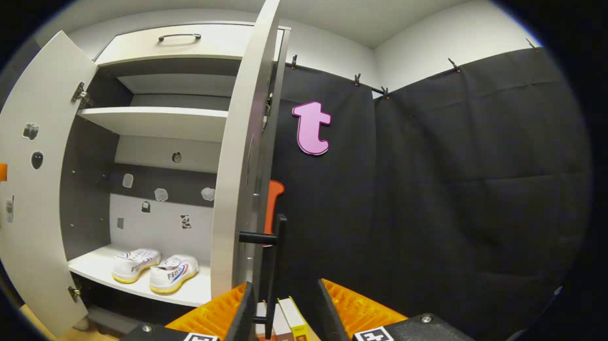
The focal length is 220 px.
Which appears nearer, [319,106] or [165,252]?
[165,252]

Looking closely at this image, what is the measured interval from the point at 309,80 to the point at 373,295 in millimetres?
1155

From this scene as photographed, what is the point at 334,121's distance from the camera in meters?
0.921

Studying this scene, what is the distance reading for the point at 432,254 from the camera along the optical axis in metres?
0.603

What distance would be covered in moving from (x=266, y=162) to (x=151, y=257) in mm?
475

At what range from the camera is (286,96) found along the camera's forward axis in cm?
86.5

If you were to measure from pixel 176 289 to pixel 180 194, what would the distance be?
33.2cm

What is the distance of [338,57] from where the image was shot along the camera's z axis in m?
1.675

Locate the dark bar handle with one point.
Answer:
[272, 272]

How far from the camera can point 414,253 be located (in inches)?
26.38

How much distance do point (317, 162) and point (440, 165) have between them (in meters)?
0.497

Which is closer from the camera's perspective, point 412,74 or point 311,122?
point 311,122

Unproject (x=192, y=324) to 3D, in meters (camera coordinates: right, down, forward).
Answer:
(-0.055, 0.089, 0.068)

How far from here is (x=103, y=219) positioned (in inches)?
16.40

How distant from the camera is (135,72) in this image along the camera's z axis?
36.6 cm

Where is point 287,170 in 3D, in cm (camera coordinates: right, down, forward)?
(-6.2, -0.2, 80.7)

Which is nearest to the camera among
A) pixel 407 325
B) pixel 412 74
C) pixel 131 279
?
pixel 407 325

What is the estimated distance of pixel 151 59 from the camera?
1.072 feet
